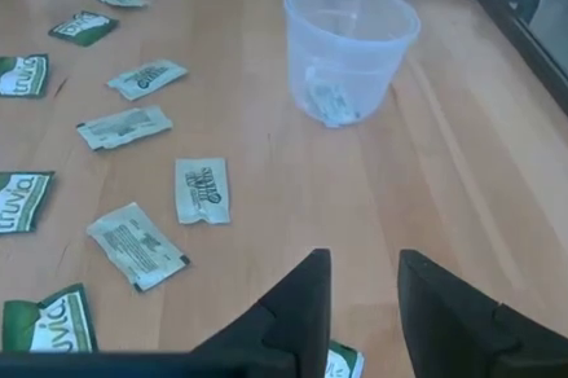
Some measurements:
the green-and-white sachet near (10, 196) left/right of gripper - left
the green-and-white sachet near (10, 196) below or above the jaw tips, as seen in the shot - above
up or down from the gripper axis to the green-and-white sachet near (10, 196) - down
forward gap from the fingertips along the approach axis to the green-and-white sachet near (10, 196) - 14.7cm
